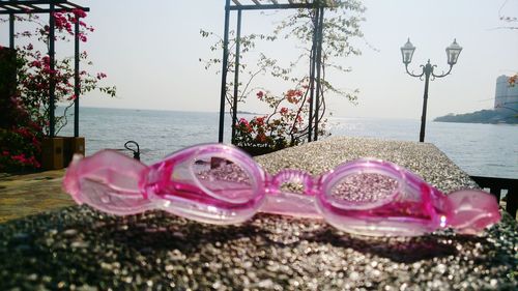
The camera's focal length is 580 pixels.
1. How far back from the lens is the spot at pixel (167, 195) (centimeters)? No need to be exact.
25 centimeters
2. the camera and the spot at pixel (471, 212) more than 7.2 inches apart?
yes
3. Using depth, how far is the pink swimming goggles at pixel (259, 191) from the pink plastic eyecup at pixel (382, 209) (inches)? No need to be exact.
2 inches
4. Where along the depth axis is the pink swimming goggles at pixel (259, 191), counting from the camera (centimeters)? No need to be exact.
25 centimeters
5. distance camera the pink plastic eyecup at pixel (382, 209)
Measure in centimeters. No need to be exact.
25 centimeters
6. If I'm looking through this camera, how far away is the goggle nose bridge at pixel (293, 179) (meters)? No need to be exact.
0.26 meters
